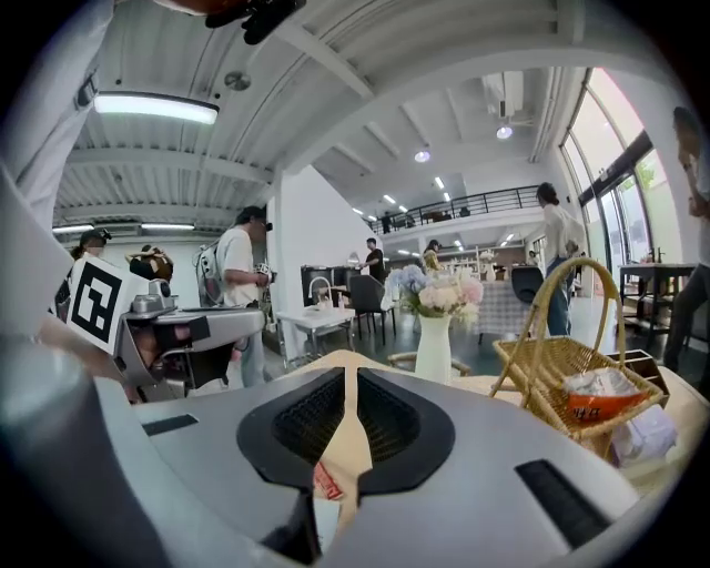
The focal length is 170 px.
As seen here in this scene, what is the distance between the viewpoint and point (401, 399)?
64mm

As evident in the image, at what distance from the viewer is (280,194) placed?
185.5 centimetres

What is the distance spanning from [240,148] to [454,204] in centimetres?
570.4

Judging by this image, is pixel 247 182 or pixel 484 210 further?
pixel 484 210

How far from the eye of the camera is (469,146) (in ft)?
11.170

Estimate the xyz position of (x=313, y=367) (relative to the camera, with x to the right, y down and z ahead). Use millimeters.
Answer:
(-154, 319, 599)

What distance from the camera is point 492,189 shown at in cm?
371.9

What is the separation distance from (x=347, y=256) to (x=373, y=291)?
2.041 metres

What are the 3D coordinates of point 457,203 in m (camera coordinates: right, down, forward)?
(3.295, -2.582, 4.483)

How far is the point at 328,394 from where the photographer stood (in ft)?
0.278

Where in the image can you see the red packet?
(325, 484)

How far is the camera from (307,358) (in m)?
1.813

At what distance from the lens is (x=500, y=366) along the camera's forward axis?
99.6cm

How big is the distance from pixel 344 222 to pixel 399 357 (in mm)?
3337

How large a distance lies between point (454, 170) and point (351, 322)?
547.1 cm

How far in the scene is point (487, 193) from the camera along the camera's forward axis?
3.731m

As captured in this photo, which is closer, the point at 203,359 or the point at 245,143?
the point at 203,359

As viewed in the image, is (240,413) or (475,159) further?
(475,159)
